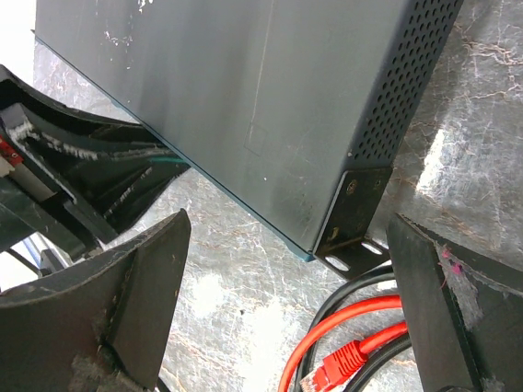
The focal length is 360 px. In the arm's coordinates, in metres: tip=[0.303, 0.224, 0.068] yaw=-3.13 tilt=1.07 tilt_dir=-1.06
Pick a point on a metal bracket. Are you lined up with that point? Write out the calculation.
Metal bracket: pixel (354, 226)
Spot straight below the gripper: (305, 219)
Error right in the image ≈ 0.007 m
Error up in the image ≈ -0.006 m
Image right, in the arm's axes = (cos(yaw), sin(yaw)) = (cos(-3.13), sin(-3.13)) = (-1.000, -0.012)
Image up, in the arm's axes = (-sin(yaw), cos(yaw)) = (0.012, -1.000)
Move = error right × image right + error up × image up = 0.007 × (-1.000, -0.012) + (-0.006) × (0.012, -1.000) = (-0.007, 0.006) m
New position = tip + move = (0.303, 0.224) + (-0.007, 0.006) = (0.296, 0.230) m
Distance to move = √((-0.007)² + 0.006²) = 0.009 m
Lined up (within 0.02 m)? 0.009 < 0.02, so yes
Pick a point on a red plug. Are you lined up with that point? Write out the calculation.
Red plug: pixel (342, 370)
Spot straight below the gripper: (305, 219)
Error right in the image ≈ 0.000 m
Error up in the image ≈ -0.079 m
Image right, in the arm's axes = (cos(yaw), sin(yaw)) = (cos(-3.13), sin(-3.13)) = (-1.000, -0.012)
Image up, in the arm's axes = (-sin(yaw), cos(yaw)) = (0.012, -1.000)
Move = error right × image right + error up × image up = 0.000 × (-1.000, -0.012) + (-0.079) × (0.012, -1.000) = (-0.001, 0.079) m
New position = tip + move = (0.303, 0.224) + (-0.001, 0.079) = (0.302, 0.303) m
Distance to move = √((-0.001)² + 0.079²) = 0.079 m
Lined up (within 0.02 m)? 0.079 ≥ 0.02, so no
